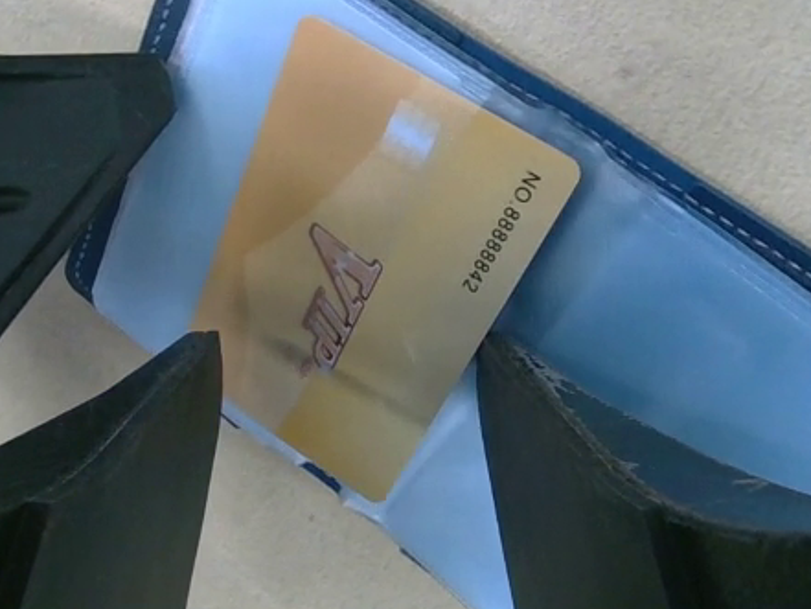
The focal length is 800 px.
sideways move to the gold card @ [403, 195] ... right 10mm
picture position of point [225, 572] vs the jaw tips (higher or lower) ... lower
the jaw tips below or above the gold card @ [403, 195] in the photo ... below
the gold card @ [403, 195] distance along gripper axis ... 17mm
